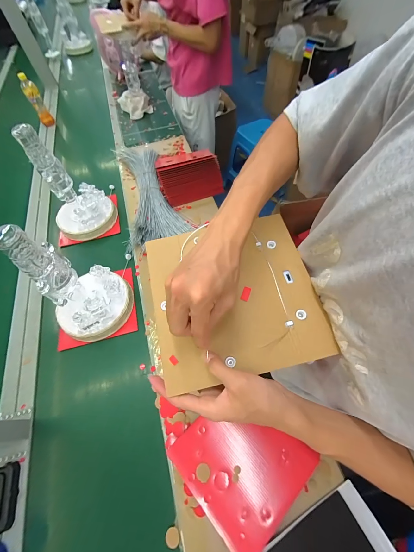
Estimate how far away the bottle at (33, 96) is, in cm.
119.6
